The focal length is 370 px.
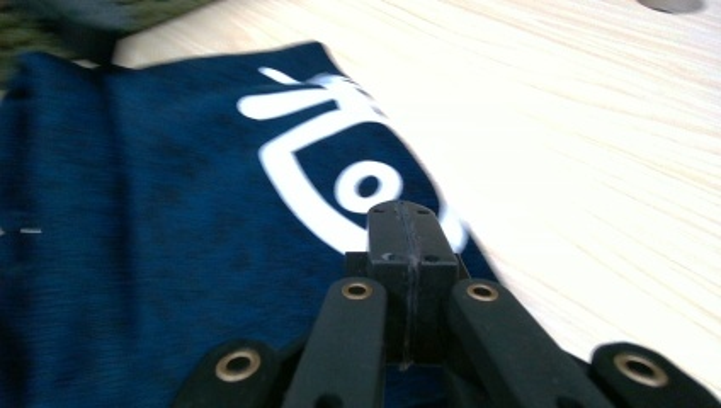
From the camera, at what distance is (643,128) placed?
20.7 centimetres

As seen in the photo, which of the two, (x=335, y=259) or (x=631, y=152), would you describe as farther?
(x=631, y=152)

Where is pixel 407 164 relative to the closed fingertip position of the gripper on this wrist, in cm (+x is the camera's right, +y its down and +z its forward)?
(1.5, -2.7, 7.5)

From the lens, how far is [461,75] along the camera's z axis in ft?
0.807

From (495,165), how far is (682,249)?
88 millimetres

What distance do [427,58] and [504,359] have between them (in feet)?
0.799

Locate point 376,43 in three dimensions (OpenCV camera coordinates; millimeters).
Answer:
(13, -120, 275)

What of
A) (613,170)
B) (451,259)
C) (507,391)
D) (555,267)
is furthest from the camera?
(613,170)

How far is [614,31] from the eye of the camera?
0.271 m

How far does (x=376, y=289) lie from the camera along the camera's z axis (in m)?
0.071

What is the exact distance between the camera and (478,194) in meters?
0.185

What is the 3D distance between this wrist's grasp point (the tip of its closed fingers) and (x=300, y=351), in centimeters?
5.7

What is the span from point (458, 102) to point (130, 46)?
26.3 cm

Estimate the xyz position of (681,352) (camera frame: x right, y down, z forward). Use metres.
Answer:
(0.119, 0.056, 0.137)

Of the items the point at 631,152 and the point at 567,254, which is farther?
the point at 631,152

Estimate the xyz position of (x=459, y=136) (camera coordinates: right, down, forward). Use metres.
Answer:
(0.057, -0.038, 0.211)

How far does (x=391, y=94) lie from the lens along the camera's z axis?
0.237m

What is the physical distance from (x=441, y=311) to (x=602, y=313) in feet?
0.355

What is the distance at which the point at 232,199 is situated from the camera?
0.618 ft

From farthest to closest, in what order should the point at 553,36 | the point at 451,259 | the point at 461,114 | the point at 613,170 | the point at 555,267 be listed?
the point at 553,36
the point at 461,114
the point at 613,170
the point at 555,267
the point at 451,259

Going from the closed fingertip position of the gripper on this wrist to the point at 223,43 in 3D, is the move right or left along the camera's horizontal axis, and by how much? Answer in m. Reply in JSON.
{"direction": "left", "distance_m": 0.116}

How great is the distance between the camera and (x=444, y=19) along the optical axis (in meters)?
0.293

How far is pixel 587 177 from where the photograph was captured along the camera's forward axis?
0.188m

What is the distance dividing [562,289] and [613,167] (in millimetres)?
82

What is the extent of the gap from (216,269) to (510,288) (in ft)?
0.427

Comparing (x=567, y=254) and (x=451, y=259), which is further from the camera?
(x=567, y=254)

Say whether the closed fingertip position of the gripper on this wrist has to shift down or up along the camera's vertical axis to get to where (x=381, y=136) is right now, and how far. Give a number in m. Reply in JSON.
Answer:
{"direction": "up", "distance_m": 0.042}
